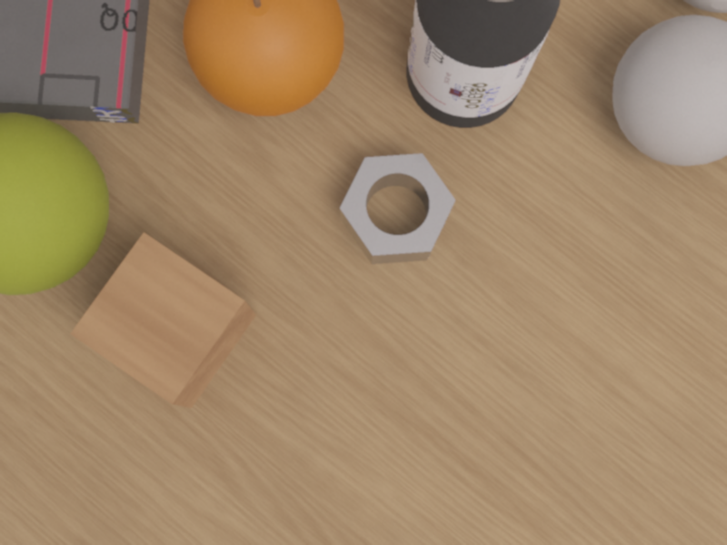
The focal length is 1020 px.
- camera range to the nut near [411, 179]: 39.6 cm.
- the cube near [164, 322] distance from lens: 35.8 cm.
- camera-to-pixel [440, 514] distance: 39.1 cm.
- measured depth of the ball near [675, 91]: 36.5 cm.
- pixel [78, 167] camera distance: 36.0 cm.
